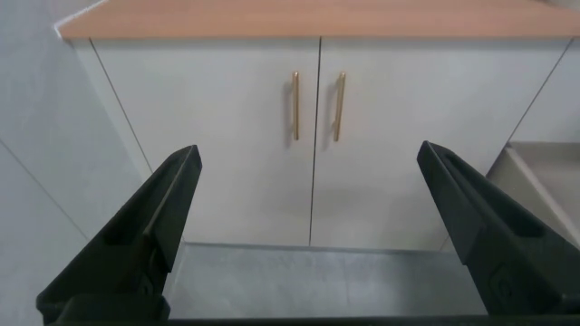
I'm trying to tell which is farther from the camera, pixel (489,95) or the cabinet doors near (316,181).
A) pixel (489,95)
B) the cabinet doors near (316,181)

B)

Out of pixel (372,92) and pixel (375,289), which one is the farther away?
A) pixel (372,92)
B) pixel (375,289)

B)

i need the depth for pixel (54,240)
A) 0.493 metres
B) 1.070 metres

A)

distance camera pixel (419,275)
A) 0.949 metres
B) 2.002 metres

A)

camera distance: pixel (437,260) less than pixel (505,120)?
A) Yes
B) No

B)

